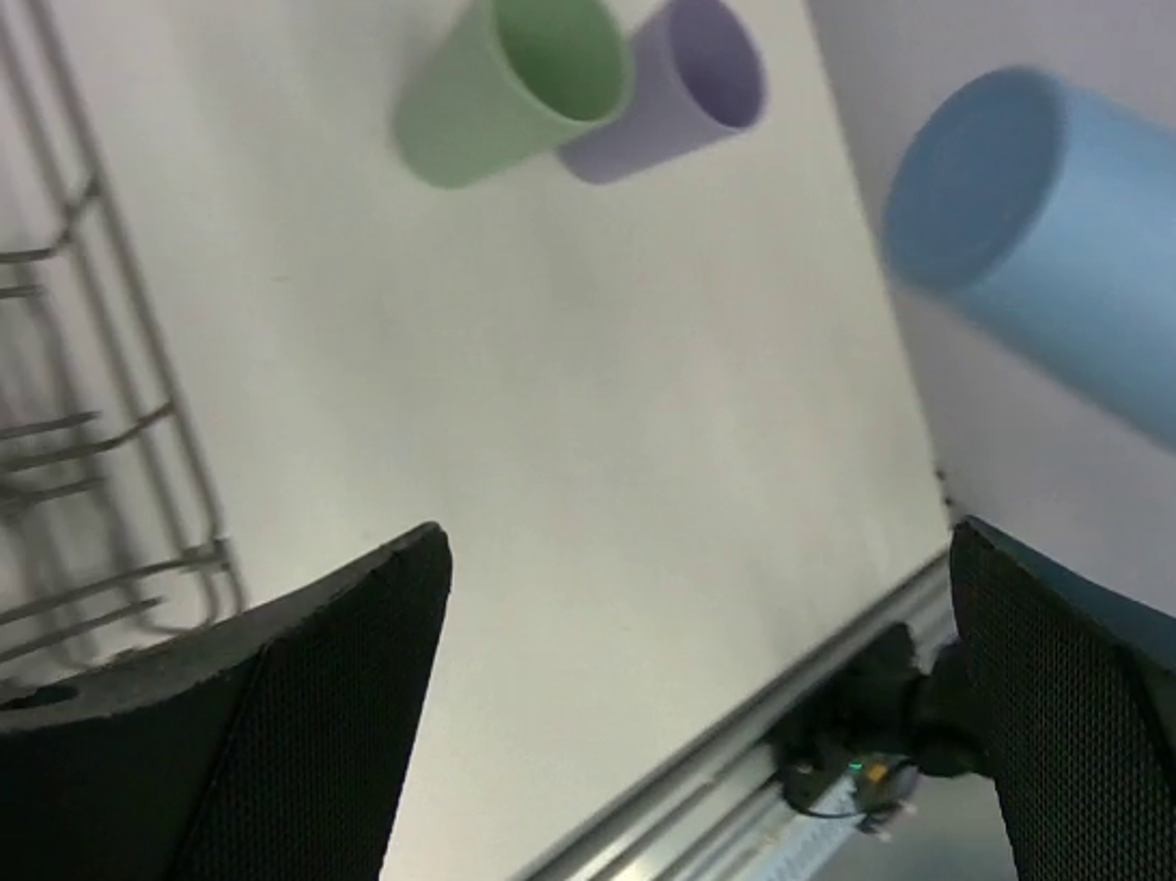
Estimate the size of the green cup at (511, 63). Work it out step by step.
Real size ~ 13.3 cm
Edge pixels: (395, 122), (611, 14)
Size in pixels = sqrt((611 - 395)**2 + (122 - 14)**2) = 241 px
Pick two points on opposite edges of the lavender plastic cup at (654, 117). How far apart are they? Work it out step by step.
Real size ~ 13.7 cm
Edge pixels: (591, 181), (743, 29)
Size in pixels = sqrt((743 - 591)**2 + (181 - 29)**2) = 215 px
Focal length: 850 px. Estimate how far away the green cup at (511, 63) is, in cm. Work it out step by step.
Depth = focal length * real size / size in pixels = 850 * 13.3 / 241 = 46.9 cm
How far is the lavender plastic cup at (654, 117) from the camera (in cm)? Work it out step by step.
Depth = focal length * real size / size in pixels = 850 * 13.7 / 215 = 54.2 cm
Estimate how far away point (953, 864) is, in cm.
76.1
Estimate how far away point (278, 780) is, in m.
0.089
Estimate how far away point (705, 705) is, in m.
0.581
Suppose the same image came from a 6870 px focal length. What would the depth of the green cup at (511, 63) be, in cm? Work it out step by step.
Depth = focal length * real size / size in pixels = 6870 * 13.3 / 241 = 379.1 cm
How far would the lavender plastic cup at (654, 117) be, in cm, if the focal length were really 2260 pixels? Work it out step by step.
Depth = focal length * real size / size in pixels = 2260 * 13.7 / 215 = 144.0 cm
